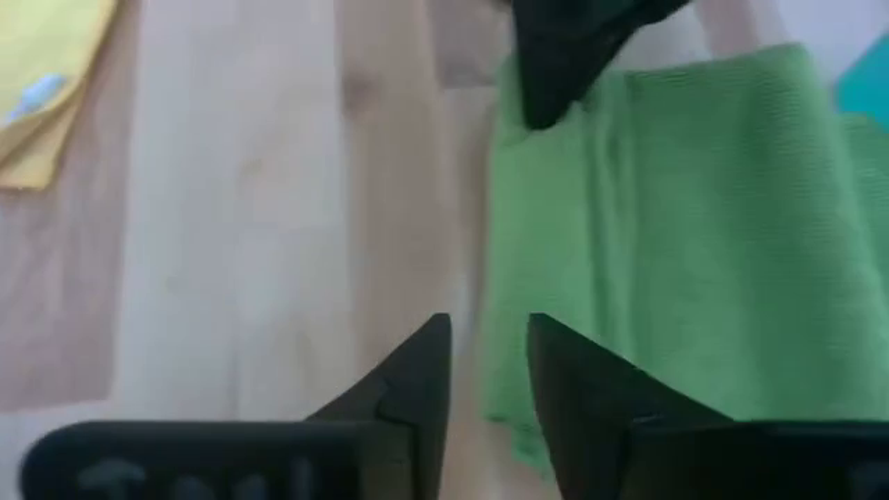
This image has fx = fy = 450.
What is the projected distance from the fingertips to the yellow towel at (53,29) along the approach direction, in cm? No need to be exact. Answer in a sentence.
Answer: Looking down the gripper's axis, the fingertips are behind the yellow towel at (53,29) by 12 centimetres.
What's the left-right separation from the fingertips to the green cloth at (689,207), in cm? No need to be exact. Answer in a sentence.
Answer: Taken left-right from the claw, the green cloth at (689,207) is located 9 centimetres right.
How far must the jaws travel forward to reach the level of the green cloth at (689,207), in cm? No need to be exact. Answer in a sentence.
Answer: Along where the gripper points, the separation between its tips and the green cloth at (689,207) is 9 centimetres.
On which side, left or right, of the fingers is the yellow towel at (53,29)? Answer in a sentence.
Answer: The yellow towel at (53,29) is positioned to the gripper's left.
